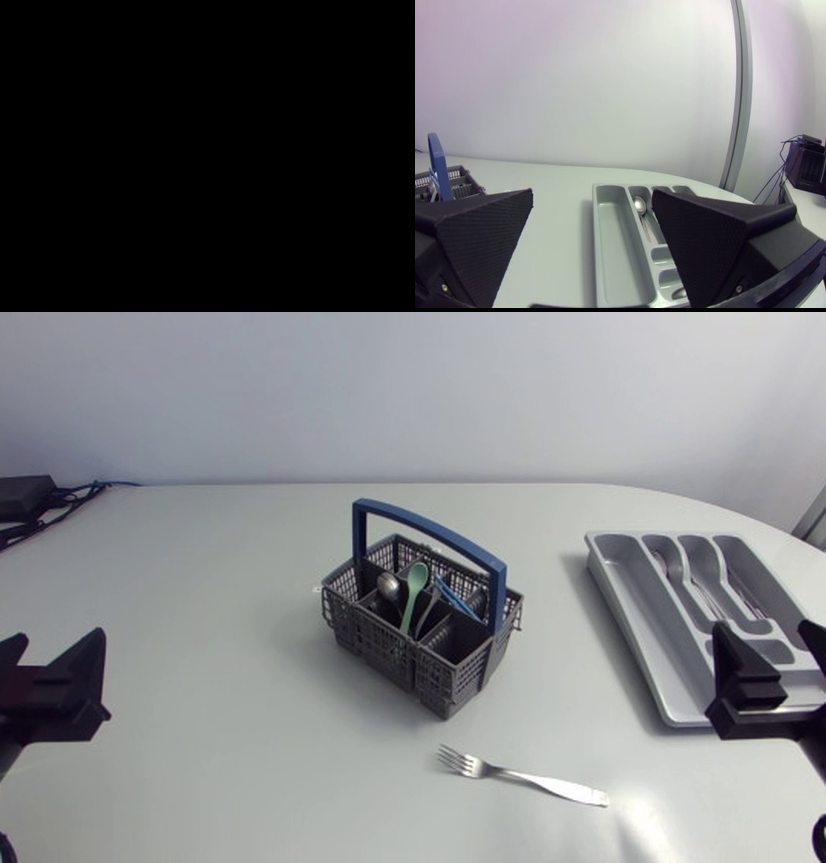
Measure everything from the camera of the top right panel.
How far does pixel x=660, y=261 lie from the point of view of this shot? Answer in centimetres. Approximately 31.2 cm.
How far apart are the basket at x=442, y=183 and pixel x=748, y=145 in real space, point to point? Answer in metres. Approximately 1.213 m.
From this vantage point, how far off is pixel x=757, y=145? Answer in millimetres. Approximately 937 mm.
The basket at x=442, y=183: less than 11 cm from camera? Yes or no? No.
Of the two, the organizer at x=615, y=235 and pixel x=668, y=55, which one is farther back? Pixel x=668, y=55.
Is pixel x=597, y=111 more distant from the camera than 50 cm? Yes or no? Yes.
